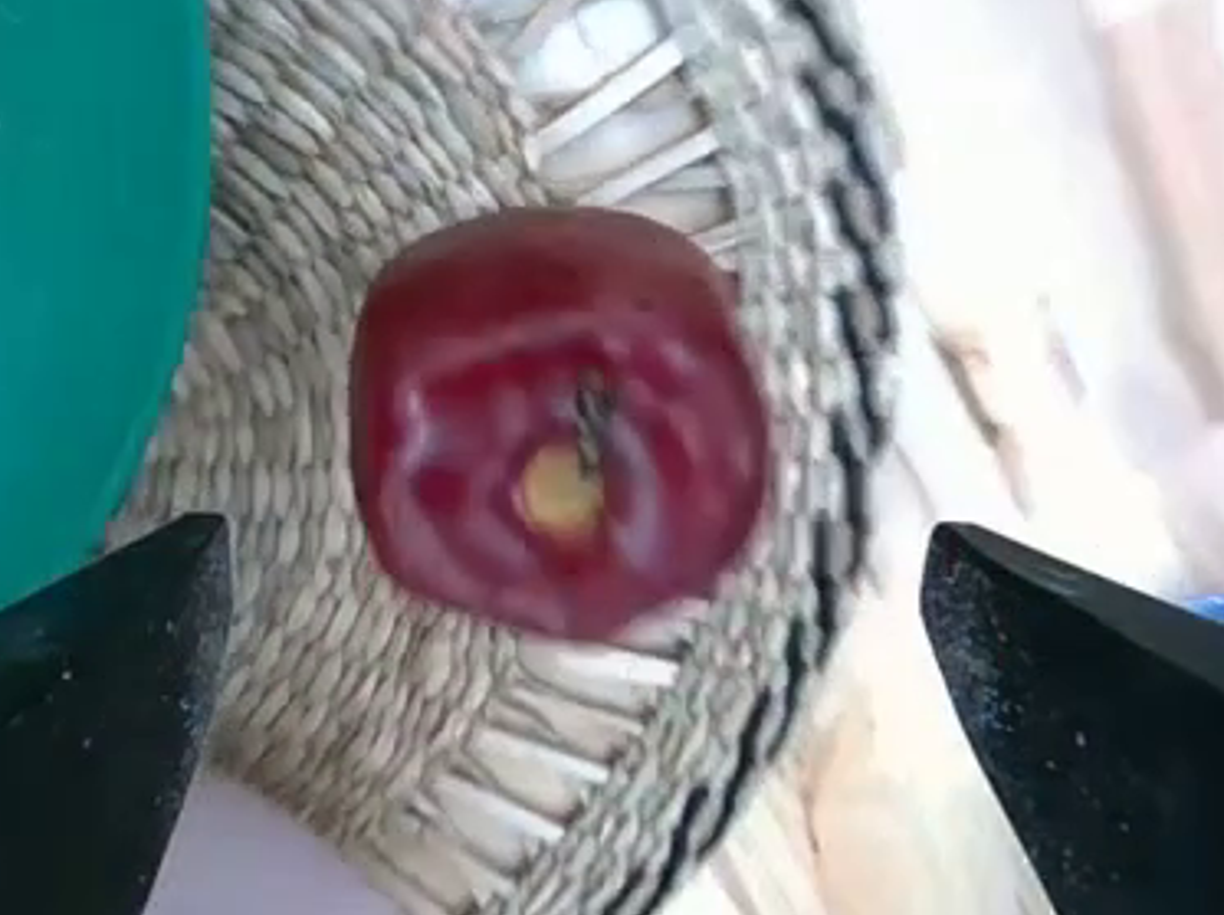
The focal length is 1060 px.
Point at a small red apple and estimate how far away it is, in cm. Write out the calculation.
Position in the image: (566, 421)
Opposite edges: (561, 211), (561, 637)
Size in the image = 637 − 211 = 426 px
True size ≈ 5.5 cm
Distance = focal length × true size ÷ size in the image = 1060 × 5.5 ÷ 426 = 13.7 cm
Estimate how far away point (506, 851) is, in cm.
23.5
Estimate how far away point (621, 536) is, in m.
0.129
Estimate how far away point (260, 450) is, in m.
0.208
